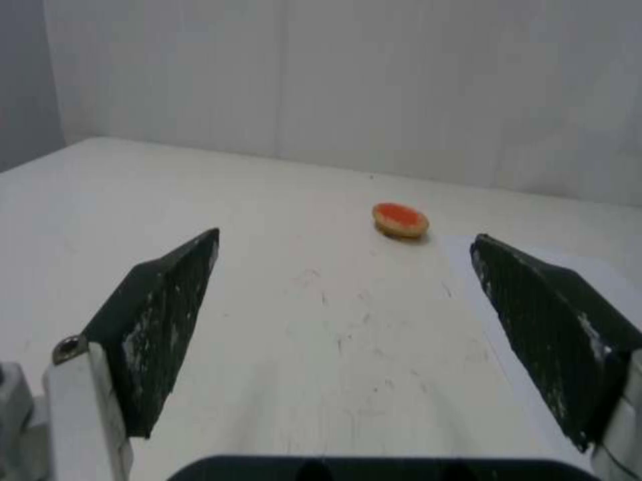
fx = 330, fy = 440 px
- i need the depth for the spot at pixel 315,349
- Approximately 20.8 centimetres.
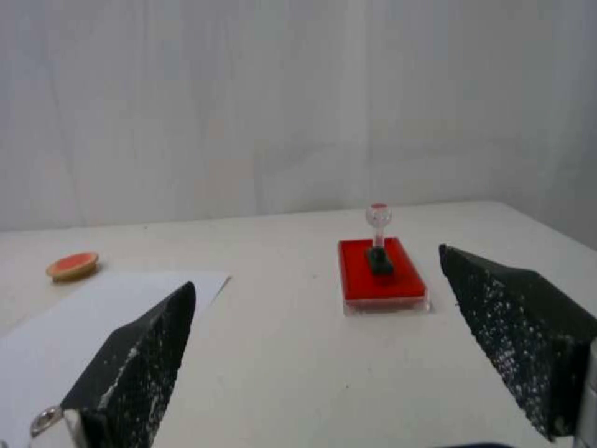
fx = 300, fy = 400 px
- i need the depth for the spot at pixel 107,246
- Approximately 54.8 centimetres.
